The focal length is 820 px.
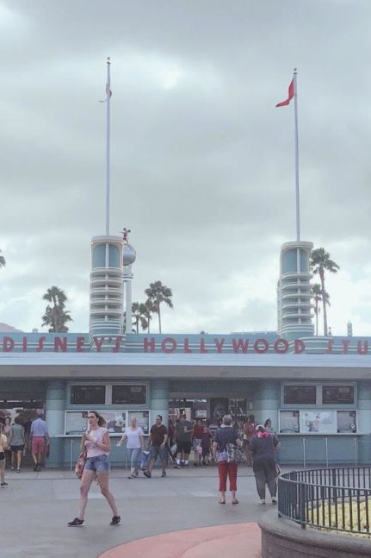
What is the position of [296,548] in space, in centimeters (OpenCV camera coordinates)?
(124, 301, 918)

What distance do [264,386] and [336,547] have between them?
724 inches

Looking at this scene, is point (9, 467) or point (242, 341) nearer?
point (9, 467)

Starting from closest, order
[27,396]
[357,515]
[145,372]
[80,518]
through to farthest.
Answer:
[357,515] → [80,518] → [145,372] → [27,396]

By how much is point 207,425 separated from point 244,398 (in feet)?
6.66

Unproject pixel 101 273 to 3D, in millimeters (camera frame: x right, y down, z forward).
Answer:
(-3671, -218, 36075)

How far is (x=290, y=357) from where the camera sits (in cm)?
2741

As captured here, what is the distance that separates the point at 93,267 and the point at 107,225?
1954mm

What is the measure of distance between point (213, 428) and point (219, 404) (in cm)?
880

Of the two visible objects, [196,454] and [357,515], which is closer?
[357,515]

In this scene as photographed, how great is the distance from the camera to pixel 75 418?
84.5ft

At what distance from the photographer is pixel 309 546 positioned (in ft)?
29.3

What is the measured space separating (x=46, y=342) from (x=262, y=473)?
18.9 meters

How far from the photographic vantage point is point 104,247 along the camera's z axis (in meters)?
36.3

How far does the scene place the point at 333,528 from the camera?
891 centimetres

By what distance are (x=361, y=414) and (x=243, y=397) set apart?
4.37m

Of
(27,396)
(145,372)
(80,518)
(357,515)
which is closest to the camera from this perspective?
(357,515)

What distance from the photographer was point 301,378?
1044 inches

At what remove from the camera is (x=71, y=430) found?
84.0 ft

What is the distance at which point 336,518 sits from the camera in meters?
8.99

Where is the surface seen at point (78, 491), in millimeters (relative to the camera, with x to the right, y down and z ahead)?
(-2411, 4795, 18770)

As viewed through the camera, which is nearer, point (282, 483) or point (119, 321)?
point (282, 483)

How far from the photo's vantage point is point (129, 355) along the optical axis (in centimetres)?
2663
